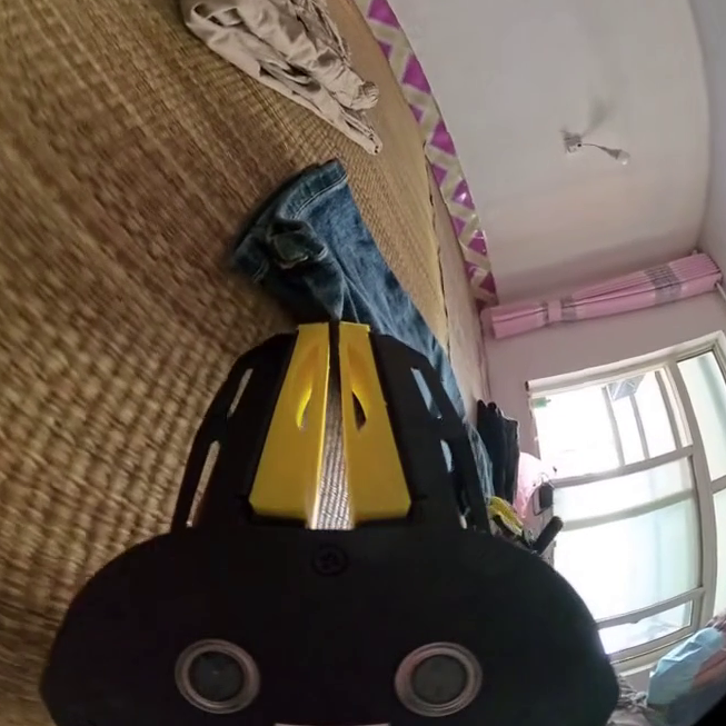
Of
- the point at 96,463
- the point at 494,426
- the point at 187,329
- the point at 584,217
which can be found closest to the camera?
the point at 96,463

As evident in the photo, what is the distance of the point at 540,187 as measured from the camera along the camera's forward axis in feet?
8.319

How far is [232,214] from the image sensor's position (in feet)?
0.856

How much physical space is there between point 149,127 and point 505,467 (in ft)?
6.383

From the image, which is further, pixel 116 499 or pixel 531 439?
pixel 531 439

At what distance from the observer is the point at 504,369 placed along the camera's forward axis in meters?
3.496

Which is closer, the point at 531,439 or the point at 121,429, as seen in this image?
the point at 121,429

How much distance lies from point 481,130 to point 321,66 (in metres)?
2.638

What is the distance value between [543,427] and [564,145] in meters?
2.894

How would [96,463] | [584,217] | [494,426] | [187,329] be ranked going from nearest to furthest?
[96,463] → [187,329] → [494,426] → [584,217]

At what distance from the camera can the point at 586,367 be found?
305.2 centimetres

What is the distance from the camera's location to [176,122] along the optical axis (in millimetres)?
198

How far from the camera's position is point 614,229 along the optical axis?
271.0 cm

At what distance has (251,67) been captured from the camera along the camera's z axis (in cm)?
28.4

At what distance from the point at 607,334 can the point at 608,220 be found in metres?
1.291

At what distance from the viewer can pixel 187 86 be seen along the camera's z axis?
20.5cm

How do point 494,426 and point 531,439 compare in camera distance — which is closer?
point 494,426

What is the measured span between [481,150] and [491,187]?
1.351ft

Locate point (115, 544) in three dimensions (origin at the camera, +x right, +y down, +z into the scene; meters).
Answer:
(-0.144, 0.116, 0.135)

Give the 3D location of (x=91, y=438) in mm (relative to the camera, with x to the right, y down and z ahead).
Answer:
(-155, 50, 137)

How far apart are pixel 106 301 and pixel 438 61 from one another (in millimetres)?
2908

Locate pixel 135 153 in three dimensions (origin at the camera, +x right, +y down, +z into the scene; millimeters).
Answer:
(-178, -159, 166)

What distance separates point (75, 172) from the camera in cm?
12.5
